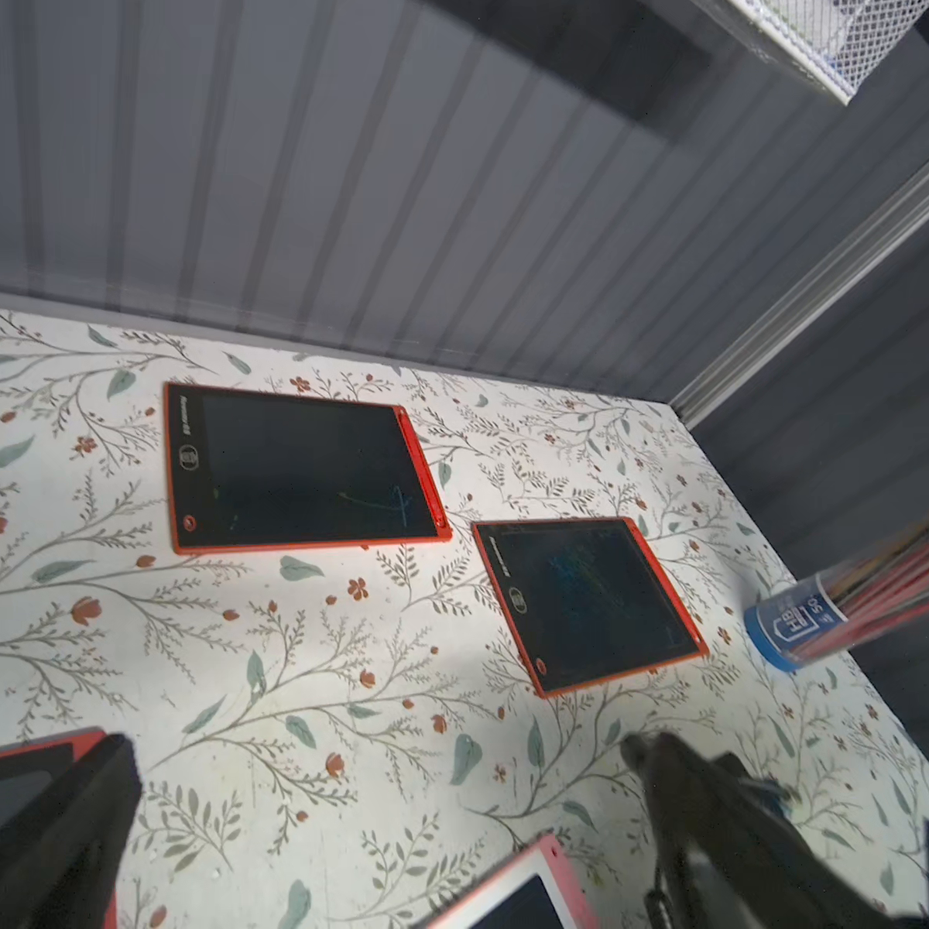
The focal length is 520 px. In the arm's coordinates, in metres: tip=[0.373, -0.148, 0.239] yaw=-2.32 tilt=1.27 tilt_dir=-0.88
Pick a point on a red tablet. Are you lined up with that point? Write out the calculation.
Red tablet: pixel (287, 472)
Going straight down, the gripper lands at: (201, 909)
Error right in the picture ≈ 0.004 m
Error up in the picture ≈ 0.253 m
Picture right, in the arm's axes = (cos(yaw), sin(yaw)) = (cos(-2.32), sin(-2.32)) = (-0.681, -0.732)
Picture up, in the arm's axes = (-sin(yaw), cos(yaw)) = (0.732, -0.681)
Move = error right × picture right + error up × picture up = 0.004 × (-0.681, -0.732) + 0.253 × (0.732, -0.681) = (0.182, -0.175) m
Target = tip + move = (0.373, -0.148) + (0.182, -0.175) = (0.555, -0.323) m
Distance to move = √(0.182² + (-0.175)²) = 0.252 m
Lined up (within 0.02 m)? 0.252 ≥ 0.02, so no
